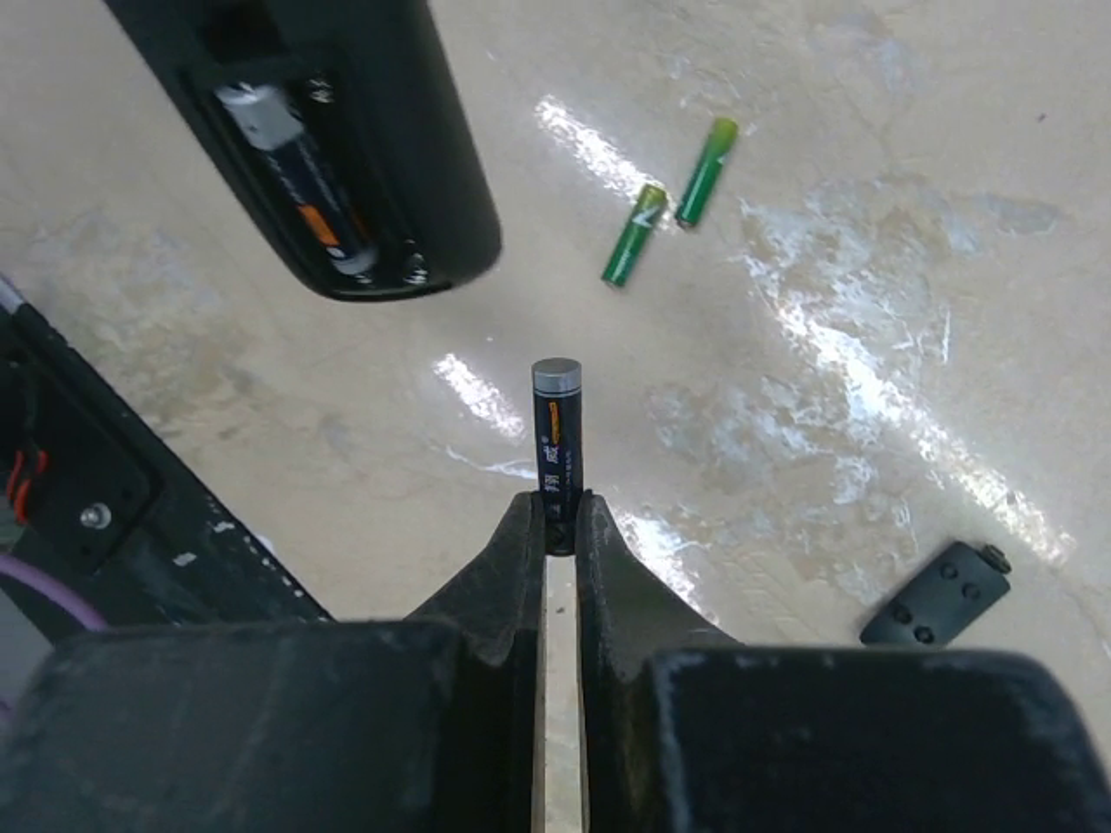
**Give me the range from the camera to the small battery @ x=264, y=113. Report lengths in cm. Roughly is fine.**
11 cm

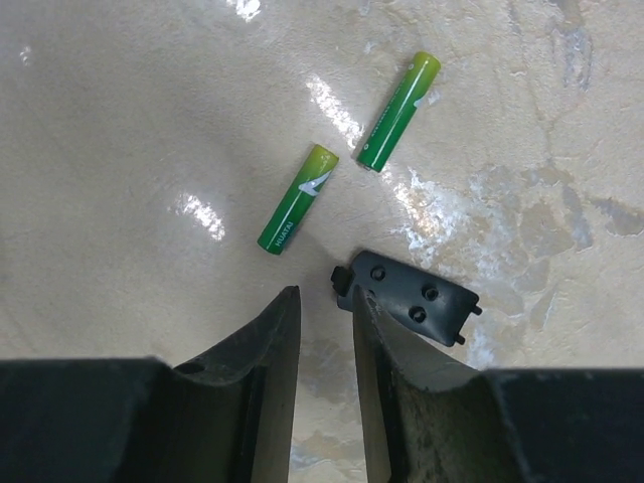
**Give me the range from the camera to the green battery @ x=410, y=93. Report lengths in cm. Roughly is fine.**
14 cm

